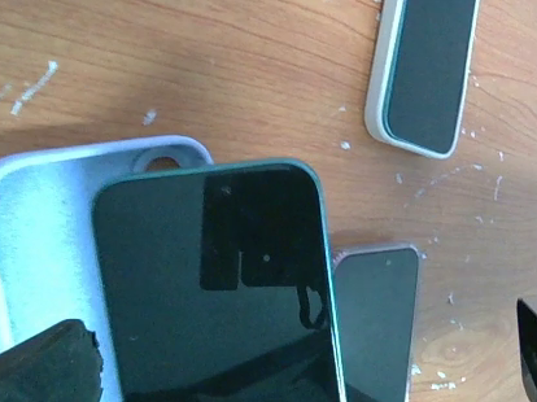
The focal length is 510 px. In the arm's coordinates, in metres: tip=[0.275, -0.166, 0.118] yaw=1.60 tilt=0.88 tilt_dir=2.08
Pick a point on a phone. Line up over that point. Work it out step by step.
Phone: at (418, 82)
Spot straight below the gripper: (128, 268)
Gap right in the image ≈ 0.165 m
Gap up in the image ≈ 0.067 m
Image right, in the arm's axes = (cos(yaw), sin(yaw)) = (cos(1.60), sin(1.60)) = (-0.029, 1.000)
Image up, in the arm's axes = (-sin(yaw), cos(yaw)) = (-1.000, -0.029)
Move = gap right × image right + gap up × image up = 0.165 × (-0.029, 1.000) + 0.067 × (-1.000, -0.029) = (-0.072, 0.163) m
Target = tip + move = (0.275, -0.166) + (-0.072, 0.163) = (0.203, -0.003) m
Distance to move = √((-0.072)² + 0.163²) = 0.178 m
Lined up already (within 0.02 m)? 0.178 ≥ 0.02, so no
